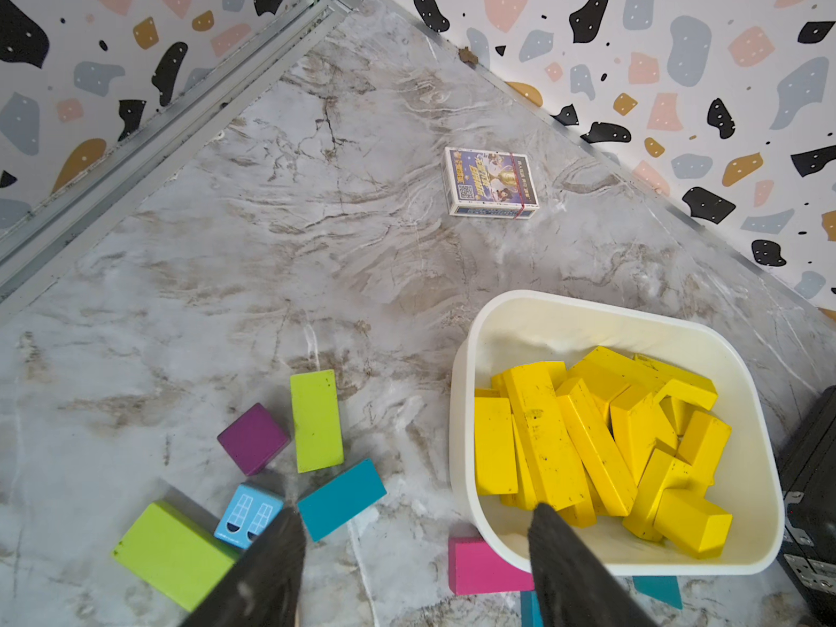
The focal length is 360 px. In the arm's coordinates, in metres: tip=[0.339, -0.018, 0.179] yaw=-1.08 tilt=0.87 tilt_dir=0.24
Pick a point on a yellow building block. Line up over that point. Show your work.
Yellow building block: pixel (693, 523)
Spot straight below the gripper: (354, 492)
Error right in the picture ≈ 0.216 m
Error up in the picture ≈ -0.018 m
Picture right, in the arm's axes = (cos(yaw), sin(yaw)) = (cos(-1.08), sin(-1.08)) = (0.471, -0.882)
Picture up, in the arm's axes = (-sin(yaw), cos(yaw)) = (0.882, 0.471)
Move = error right × picture right + error up × picture up = 0.216 × (0.471, -0.882) + (-0.018) × (0.882, 0.471) = (0.086, -0.199) m
Goal = tip + move = (0.339, -0.018) + (0.086, -0.199) = (0.425, -0.217) m
Distance to move = √(0.086² + (-0.199)²) = 0.217 m
Lined up to begin with (within 0.02 m)? 0.217 ≥ 0.02, so no
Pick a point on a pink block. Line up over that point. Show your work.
Pink block: pixel (479, 572)
Spot straight below the gripper: (354, 492)
Error right in the picture ≈ 0.086 m
Error up in the picture ≈ -0.046 m
Picture right, in the arm's axes = (cos(yaw), sin(yaw)) = (cos(-1.08), sin(-1.08)) = (0.471, -0.882)
Picture up, in the arm's axes = (-sin(yaw), cos(yaw)) = (0.882, 0.471)
Move = error right × picture right + error up × picture up = 0.086 × (0.471, -0.882) + (-0.046) × (0.882, 0.471) = (0.000, -0.098) m
Goal = tip + move = (0.339, -0.018) + (0.000, -0.098) = (0.339, -0.116) m
Distance to move = √(0.000² + (-0.098)²) = 0.098 m
Lined up to begin with (within 0.02 m)? 0.098 ≥ 0.02, so no
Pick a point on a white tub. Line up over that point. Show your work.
White tub: pixel (528, 327)
Spot straight below the gripper: (354, 492)
Error right in the picture ≈ 0.131 m
Error up in the picture ≈ 0.111 m
Picture right, in the arm's axes = (cos(yaw), sin(yaw)) = (cos(-1.08), sin(-1.08)) = (0.471, -0.882)
Picture up, in the arm's axes = (-sin(yaw), cos(yaw)) = (0.882, 0.471)
Move = error right × picture right + error up × picture up = 0.131 × (0.471, -0.882) + 0.111 × (0.882, 0.471) = (0.160, -0.063) m
Goal = tip + move = (0.339, -0.018) + (0.160, -0.063) = (0.499, -0.081) m
Distance to move = √(0.160² + (-0.063)²) = 0.172 m
Lined up to begin with (within 0.02 m)? 0.172 ≥ 0.02, so no
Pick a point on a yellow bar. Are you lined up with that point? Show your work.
Yellow bar: pixel (493, 418)
Spot straight below the gripper: (354, 492)
Error right in the picture ≈ 0.092 m
Error up in the picture ≈ 0.043 m
Picture right, in the arm's axes = (cos(yaw), sin(yaw)) = (cos(-1.08), sin(-1.08)) = (0.471, -0.882)
Picture up, in the arm's axes = (-sin(yaw), cos(yaw)) = (0.882, 0.471)
Move = error right × picture right + error up × picture up = 0.092 × (0.471, -0.882) + 0.043 × (0.882, 0.471) = (0.081, -0.061) m
Goal = tip + move = (0.339, -0.018) + (0.081, -0.061) = (0.420, -0.079) m
Distance to move = √(0.081² + (-0.061)²) = 0.101 m
Lined up (within 0.02 m)? 0.101 ≥ 0.02, so no
